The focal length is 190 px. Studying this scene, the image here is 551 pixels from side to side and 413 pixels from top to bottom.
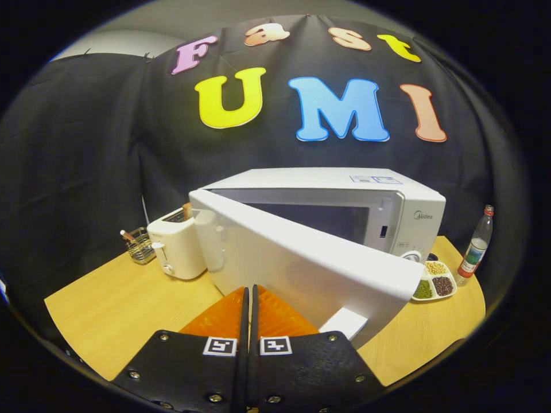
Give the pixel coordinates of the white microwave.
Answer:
(341, 211)

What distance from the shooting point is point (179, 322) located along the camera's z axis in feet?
0.760

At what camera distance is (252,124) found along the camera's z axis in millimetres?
646

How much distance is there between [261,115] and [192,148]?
13.36 inches

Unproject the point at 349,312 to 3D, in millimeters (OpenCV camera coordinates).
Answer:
(45, 69, 87)

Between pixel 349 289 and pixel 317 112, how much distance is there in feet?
2.127

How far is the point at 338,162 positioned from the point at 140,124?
39.13 inches

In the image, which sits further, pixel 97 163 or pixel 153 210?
pixel 153 210

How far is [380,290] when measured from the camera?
7.3 centimetres

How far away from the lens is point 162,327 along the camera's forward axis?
0.210 meters

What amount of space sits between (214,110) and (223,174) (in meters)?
0.322

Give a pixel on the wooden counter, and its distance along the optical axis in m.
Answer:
(121, 304), 0.242 m

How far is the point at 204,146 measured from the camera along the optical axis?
715 mm

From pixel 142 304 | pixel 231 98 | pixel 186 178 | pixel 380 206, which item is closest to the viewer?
pixel 380 206

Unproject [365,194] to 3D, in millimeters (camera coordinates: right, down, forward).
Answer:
(98, -16, 186)

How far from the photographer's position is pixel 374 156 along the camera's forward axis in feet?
1.818

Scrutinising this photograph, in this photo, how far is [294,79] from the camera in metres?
0.545

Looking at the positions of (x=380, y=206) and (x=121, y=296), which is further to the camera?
(x=121, y=296)

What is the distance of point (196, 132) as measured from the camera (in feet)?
2.315
